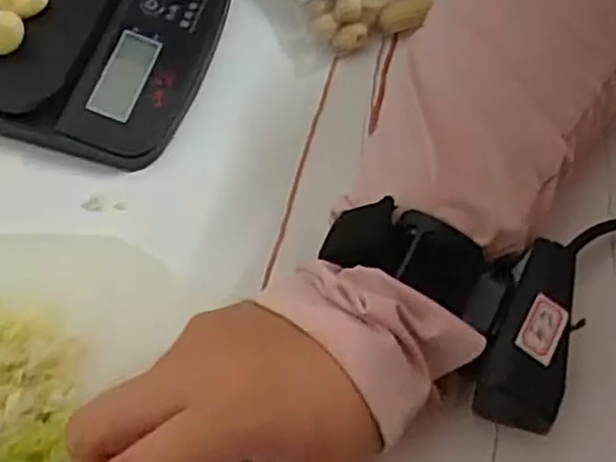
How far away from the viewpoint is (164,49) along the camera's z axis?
1.175ft

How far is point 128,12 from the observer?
0.358 m

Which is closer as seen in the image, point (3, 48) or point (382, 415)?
point (382, 415)

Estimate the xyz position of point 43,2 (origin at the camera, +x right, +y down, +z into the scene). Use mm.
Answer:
(-132, -114, 347)

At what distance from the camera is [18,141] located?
1.146 feet

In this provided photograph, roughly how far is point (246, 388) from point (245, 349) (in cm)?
1.5

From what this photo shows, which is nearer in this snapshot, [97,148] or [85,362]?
[85,362]

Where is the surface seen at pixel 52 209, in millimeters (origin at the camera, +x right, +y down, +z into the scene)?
(-121, -10, 336)

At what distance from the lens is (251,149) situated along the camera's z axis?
1.190 ft

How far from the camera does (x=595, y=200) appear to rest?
335mm

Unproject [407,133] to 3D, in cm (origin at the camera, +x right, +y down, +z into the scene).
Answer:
(4.4, -4.3, 32.0)

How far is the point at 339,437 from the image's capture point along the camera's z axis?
23.9 cm

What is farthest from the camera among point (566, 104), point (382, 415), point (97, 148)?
point (97, 148)

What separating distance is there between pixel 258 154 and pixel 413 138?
84 mm

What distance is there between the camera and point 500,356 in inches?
10.81

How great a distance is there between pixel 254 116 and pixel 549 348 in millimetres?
181

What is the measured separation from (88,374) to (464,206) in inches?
6.67

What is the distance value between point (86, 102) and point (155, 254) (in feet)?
0.264

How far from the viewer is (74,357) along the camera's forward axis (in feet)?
0.991

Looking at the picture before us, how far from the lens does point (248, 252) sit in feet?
1.123

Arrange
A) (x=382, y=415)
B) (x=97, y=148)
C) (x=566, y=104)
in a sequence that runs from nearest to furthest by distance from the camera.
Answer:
(x=382, y=415) < (x=566, y=104) < (x=97, y=148)

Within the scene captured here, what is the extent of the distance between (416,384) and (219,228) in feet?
0.429

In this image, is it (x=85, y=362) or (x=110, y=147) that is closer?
(x=85, y=362)
